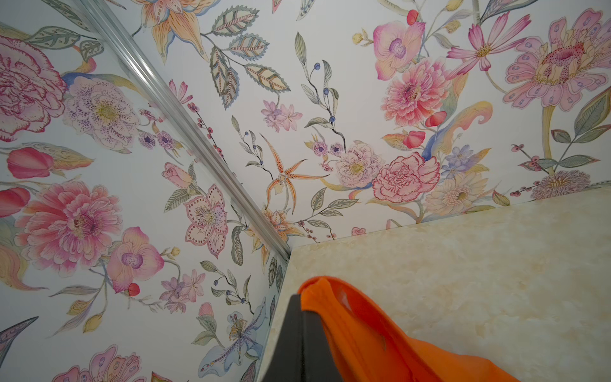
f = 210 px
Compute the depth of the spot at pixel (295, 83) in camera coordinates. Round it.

The spot at pixel (295, 83) sits 45 centimeters from the camera.

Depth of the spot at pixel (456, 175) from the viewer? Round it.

The camera sees the spot at pixel (456, 175) at a depth of 49 centimeters.

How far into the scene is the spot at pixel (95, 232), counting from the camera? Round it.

Looking through the camera, the spot at pixel (95, 232) is about 36 centimeters away.

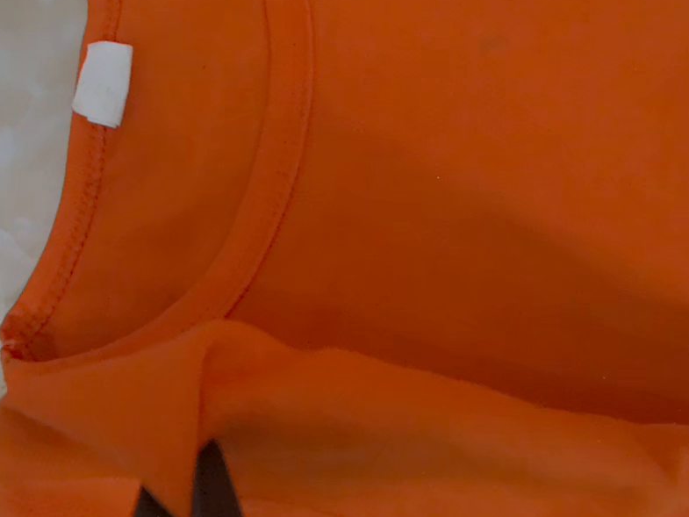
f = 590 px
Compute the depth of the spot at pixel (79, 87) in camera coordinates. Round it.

The spot at pixel (79, 87) sits 17 centimeters from the camera.

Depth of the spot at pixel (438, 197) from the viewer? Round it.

The camera sees the spot at pixel (438, 197) at a depth of 18 centimeters.

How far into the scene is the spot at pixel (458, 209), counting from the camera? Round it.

Looking through the camera, the spot at pixel (458, 209) is about 18 centimeters away.

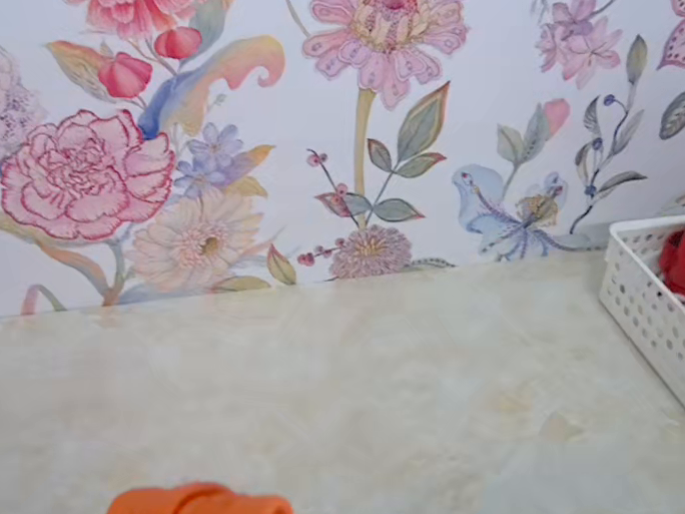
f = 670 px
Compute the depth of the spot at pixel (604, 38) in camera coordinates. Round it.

The spot at pixel (604, 38) sits 66 centimeters from the camera.

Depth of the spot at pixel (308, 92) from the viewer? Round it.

The camera sees the spot at pixel (308, 92) at a depth of 60 centimeters.

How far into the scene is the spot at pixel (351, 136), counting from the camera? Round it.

Looking through the camera, the spot at pixel (351, 136) is about 64 centimeters away.

